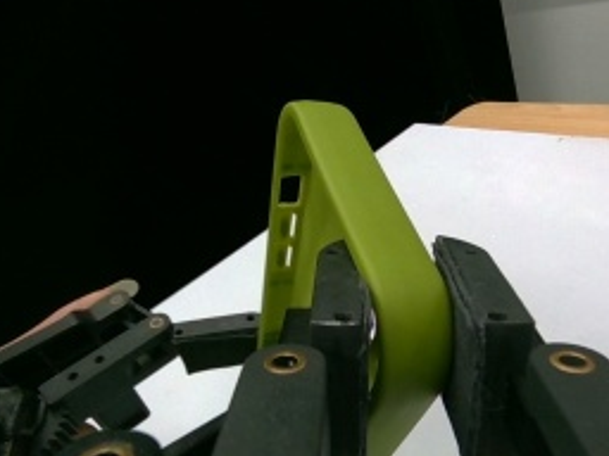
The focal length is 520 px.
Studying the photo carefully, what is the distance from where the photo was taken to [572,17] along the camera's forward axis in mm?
1424

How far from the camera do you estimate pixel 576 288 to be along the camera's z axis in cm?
28.8

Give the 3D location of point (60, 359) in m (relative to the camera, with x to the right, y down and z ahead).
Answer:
(-0.091, 0.050, 0.203)

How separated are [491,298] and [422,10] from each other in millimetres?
1488

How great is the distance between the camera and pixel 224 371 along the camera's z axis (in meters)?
0.368

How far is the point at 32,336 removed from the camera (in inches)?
7.90

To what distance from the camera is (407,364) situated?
8.1cm

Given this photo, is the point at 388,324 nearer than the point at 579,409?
No

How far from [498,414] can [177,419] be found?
31.1cm

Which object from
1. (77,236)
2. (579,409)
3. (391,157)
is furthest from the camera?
(77,236)

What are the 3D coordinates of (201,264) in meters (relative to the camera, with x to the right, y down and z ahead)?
(-0.232, 0.085, 1.206)

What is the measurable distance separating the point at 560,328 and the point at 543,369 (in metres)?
0.235

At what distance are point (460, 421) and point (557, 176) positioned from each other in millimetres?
365

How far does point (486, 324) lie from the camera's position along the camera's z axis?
70 mm

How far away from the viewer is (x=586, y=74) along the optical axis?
148.8cm

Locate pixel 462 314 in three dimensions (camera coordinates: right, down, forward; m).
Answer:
(0.025, 0.014, 0.078)

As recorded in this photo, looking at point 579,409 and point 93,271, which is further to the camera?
point 93,271

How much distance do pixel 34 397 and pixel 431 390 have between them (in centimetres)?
15.7

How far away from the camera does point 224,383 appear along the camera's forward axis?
0.356 m

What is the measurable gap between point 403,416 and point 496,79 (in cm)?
156.6

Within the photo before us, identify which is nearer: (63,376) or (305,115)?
(305,115)

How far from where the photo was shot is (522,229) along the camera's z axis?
356mm

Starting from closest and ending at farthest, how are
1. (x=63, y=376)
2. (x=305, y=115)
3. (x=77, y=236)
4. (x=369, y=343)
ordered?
(x=369, y=343) → (x=305, y=115) → (x=63, y=376) → (x=77, y=236)
